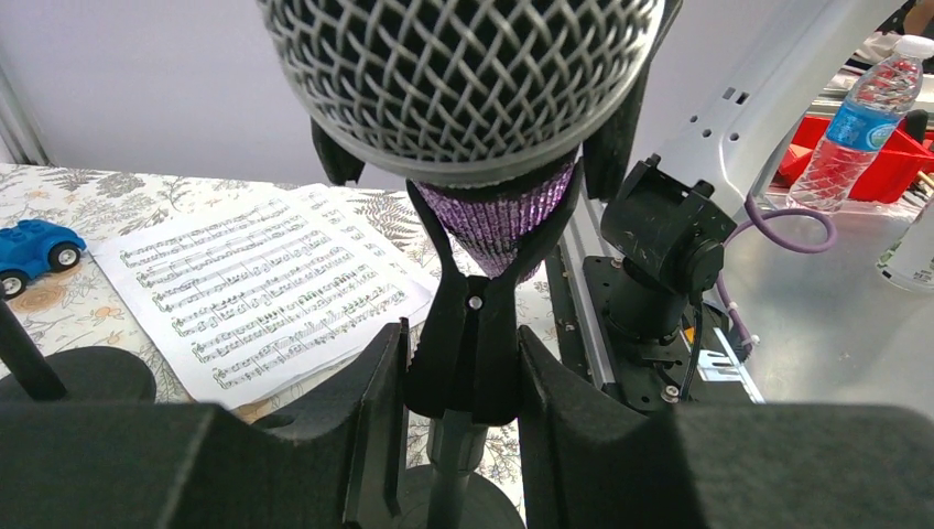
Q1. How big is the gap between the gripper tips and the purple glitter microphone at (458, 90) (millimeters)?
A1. 97 mm

